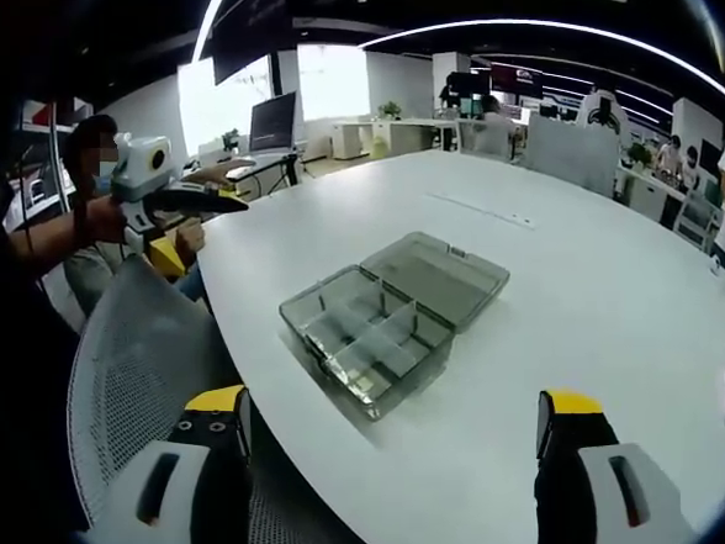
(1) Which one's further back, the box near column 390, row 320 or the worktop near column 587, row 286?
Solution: The worktop.
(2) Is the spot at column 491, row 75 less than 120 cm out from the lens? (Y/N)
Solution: N.
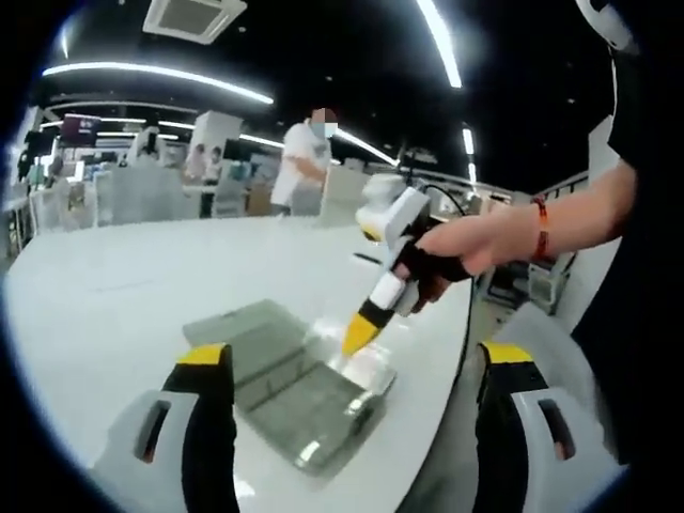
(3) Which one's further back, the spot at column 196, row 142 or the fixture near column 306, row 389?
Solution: The spot at column 196, row 142.
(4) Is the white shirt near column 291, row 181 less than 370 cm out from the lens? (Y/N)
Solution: Y.
